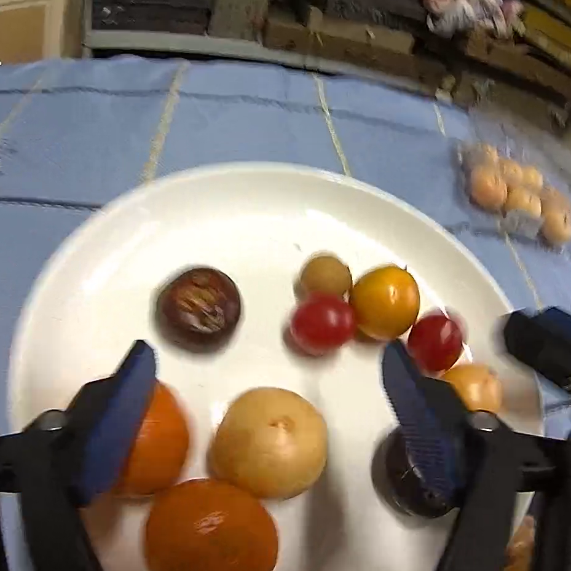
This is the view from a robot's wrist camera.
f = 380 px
the red tomato seen at x=324, y=322 est. width: 3 centimetres
depth at the red tomato seen at x=324, y=322: 17 centimetres
line length the tan fruit seen at x=488, y=187 to the red tomato seen at x=324, y=322: 25 centimetres
distant one of the white plate seen at x=354, y=561, the yellow fruit seen at x=385, y=300: The yellow fruit
